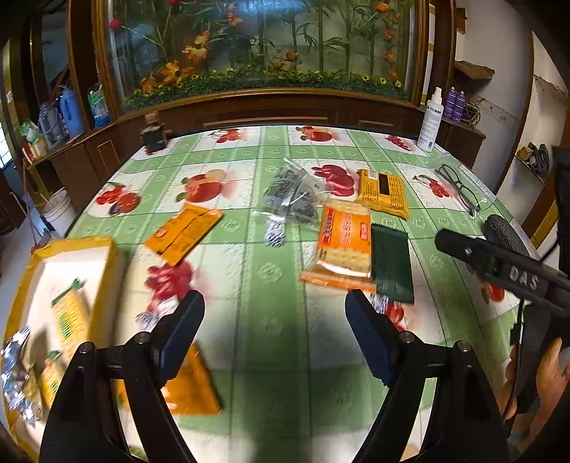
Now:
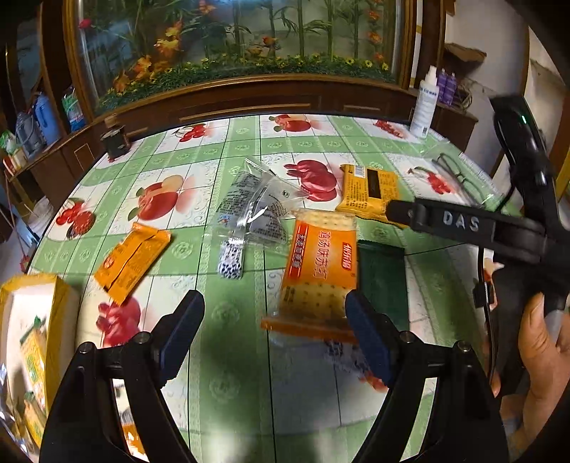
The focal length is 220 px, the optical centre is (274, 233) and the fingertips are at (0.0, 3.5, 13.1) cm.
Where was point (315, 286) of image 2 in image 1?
[341, 250]
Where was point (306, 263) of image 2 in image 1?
[334, 234]
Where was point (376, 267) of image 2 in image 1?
[386, 243]
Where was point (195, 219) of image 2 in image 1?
[240, 203]
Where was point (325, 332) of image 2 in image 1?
[349, 284]
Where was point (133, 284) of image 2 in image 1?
[187, 249]
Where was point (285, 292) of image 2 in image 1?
[319, 253]
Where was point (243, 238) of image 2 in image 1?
[285, 216]
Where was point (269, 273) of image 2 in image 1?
[304, 243]
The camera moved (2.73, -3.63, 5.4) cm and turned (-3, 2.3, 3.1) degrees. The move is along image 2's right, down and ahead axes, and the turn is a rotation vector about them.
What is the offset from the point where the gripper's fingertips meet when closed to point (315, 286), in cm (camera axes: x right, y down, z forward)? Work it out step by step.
Match in image 1: (341, 250)
Lens distortion: small
Corrected for the turn = (341, 250) rotated by (3, -2.3, -3.1) degrees = (332, 235)
Shift in y = 235 - 286 = -51 px
Pixels from centre = 235 - 233 = 2 px
Depth = (focal length × move down - pixels from centre × move ahead) / shift = (220 × (-3.63) - 2 × 5.4) / (-51) = (-798.6 - 10.8) / (-51) = -809.4 / (-51) = 15.9 cm
Right of the camera ≈ 3.1 cm
Down from the camera ≈ 4.0 cm
From the fingertips = (right, down, depth) - fingertips = (3.1, 4.0, 15.9) - (0.0, 3.5, 13.1) = (3.1, 0.5, 2.8) cm
Would closing now pinch that exact spot? no
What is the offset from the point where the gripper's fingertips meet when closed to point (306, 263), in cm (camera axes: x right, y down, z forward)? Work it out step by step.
Match in image 1: (334, 234)
Lens distortion: small
Corrected for the turn = (334, 234) rotated by (3, -2.3, -3.1) degrees = (324, 220)
Shift in y = 220 - 263 = -43 px
Pixels from centre = 220 - 233 = -13 px
Depth = (focal length × move down - pixels from centre × move ahead) / shift = (220 × (-3.63) - (-13) × 5.4) / (-43) = (-798.6 - (-70.2)) / (-43) = -728.4 / (-43) = 16.9 cm
Right of the camera = (x - centre x) × depth / focal length = (306 - 274) × 16.9 / 220 = 2.5 cm
Down from the camera = (y - centre y) × depth / focal length = (263 - 233) × 16.9 / 220 = 2.3 cm
From the fingertips = (right, down, depth) - fingertips = (2.5, 2.3, 16.9) - (0.0, 3.5, 13.1) = (2.5, -1.2, 3.8) cm
Would closing now pinch that exact spot? no
